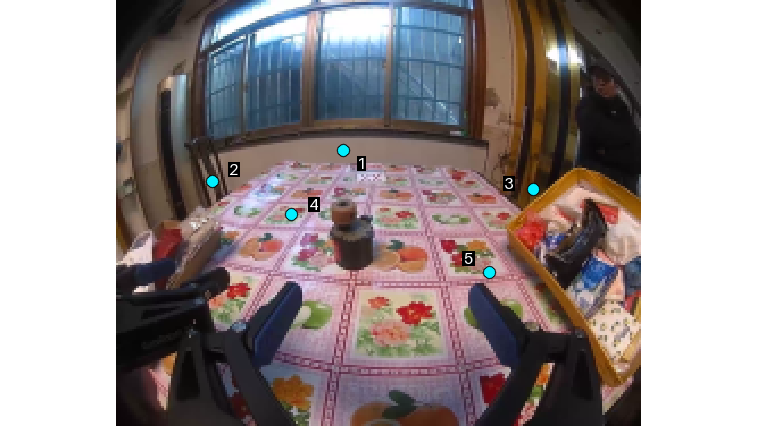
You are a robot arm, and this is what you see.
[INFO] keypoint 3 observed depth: 1.134 m
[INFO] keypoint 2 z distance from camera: 1.001 m
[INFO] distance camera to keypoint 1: 1.371 m
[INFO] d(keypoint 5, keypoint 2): 1.582 m
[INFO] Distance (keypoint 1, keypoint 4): 1.088 m
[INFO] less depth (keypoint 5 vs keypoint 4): Keypoint 5
